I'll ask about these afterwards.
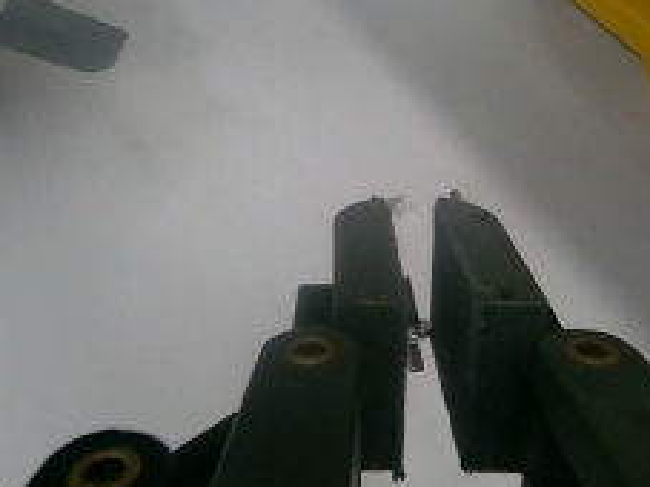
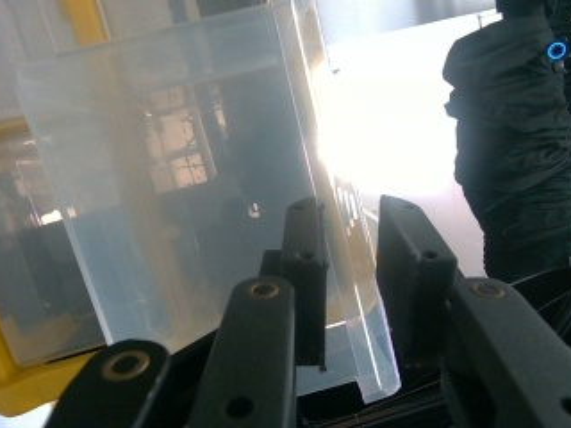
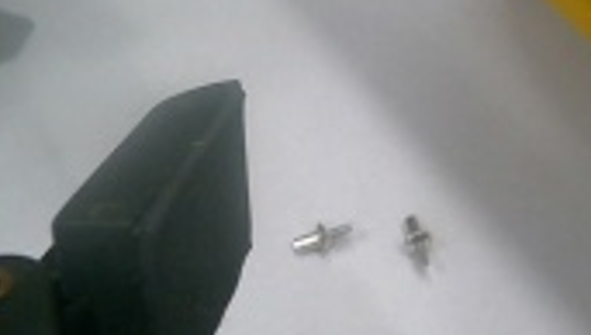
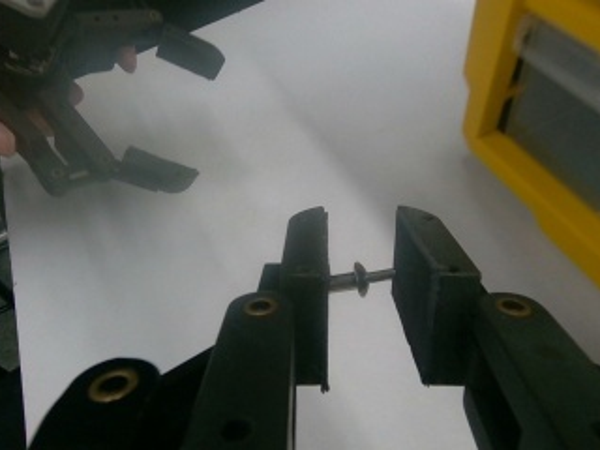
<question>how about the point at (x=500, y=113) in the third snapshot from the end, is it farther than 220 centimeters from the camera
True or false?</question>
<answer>False</answer>
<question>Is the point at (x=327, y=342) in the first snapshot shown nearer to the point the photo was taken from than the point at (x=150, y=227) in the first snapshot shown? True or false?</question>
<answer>True</answer>
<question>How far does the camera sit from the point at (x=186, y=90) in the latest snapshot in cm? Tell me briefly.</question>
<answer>From the lens, the point at (x=186, y=90) in the latest snapshot is about 36.2 centimeters away.</answer>
